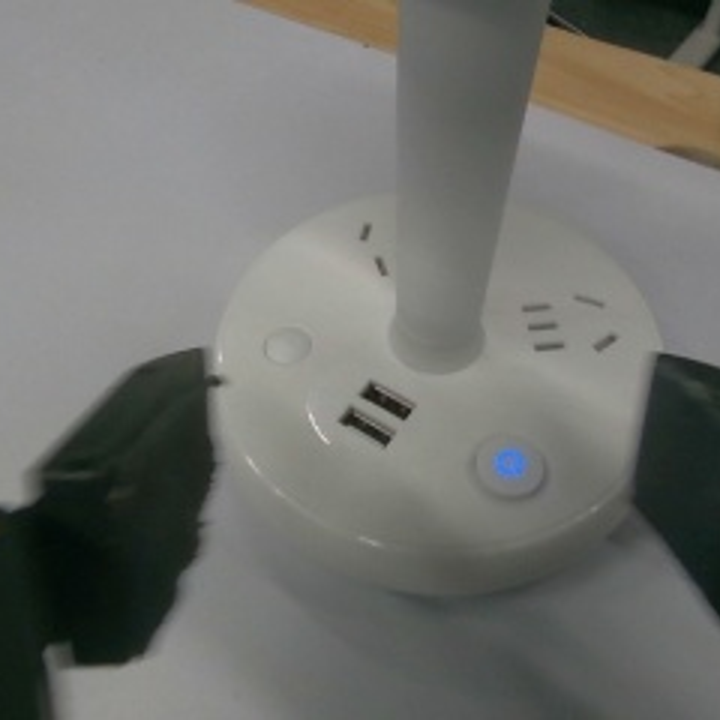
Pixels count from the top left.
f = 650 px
Q: 1.3in of clearance, enough for the round button at (508, 457)? (Y/N)
A: Y.
